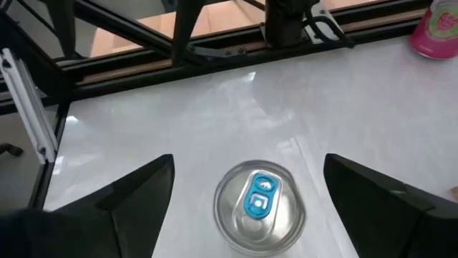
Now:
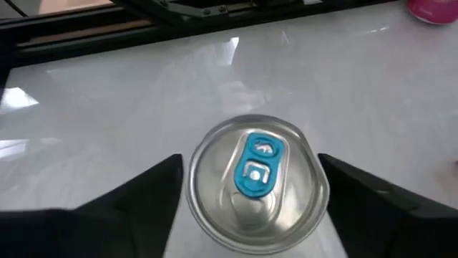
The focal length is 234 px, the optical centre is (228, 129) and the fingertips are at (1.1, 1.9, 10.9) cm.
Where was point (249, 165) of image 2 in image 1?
[254, 196]
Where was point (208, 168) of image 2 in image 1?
[227, 197]
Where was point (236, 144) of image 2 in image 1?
[246, 181]
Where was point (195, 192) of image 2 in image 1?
[218, 212]
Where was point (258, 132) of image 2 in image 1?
[261, 173]
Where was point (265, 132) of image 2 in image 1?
[266, 173]
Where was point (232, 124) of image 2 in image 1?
[243, 166]
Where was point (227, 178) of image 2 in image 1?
[239, 204]
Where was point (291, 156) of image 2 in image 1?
[283, 190]
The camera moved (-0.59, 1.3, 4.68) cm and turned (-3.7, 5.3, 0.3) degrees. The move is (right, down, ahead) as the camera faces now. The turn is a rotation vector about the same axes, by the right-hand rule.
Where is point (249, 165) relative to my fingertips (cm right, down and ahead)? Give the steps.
In image 1: (254, 196)
Lens distortion: small
With the camera's turn undone = (254, 196) rotated by (3.7, -5.3, -0.3) degrees = (232, 179)
Disparity in x = 232 - 249 = -17 px
Pixels from centre = 232 - 228 = 4 px
Depth = (focal length × move right - pixels from centre × move ahead) / disparity = (234 × (-0.59) - 4 × 4.68) / (-17) = (-138.06 - 18.72) / (-17) = -156.78 / (-17) = 9.2 cm
Right of the camera = (x - centre x) × depth / focal length = (249 - 228) × 9.2 / 234 = 0.8 cm
Down from the camera = (y - centre y) × depth / focal length = (165 - 129) × 9.2 / 234 = 1.4 cm
Offset = (right, down, depth) - fingertips = (0.8, 1.4, 9.2) - (1.1, 1.9, 10.9) = (-0.3, -0.5, -1.7) cm
Between the fingers? yes
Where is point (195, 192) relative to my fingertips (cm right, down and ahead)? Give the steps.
In image 1: (218, 212)
Lens distortion: small
With the camera's turn undone = (218, 212) rotated by (3.7, -5.3, -0.3) degrees = (197, 196)
Disparity in y = 196 - 192 = 4 px, too small to triangulate
Depth by eye ≈ 9.0 cm
Right of the camera = (x - centre x) × depth / focal length = (195 - 228) × 9.0 / 234 = -1.3 cm
Down from the camera = (y - centre y) × depth / focal length = (192 - 129) × 9.0 / 234 = 2.4 cm
Offset = (right, down, depth) - fingertips = (-1.3, 2.4, 9.0) - (1.1, 1.9, 10.9) = (-2.4, 0.5, -1.9) cm
Between the fingers? maybe
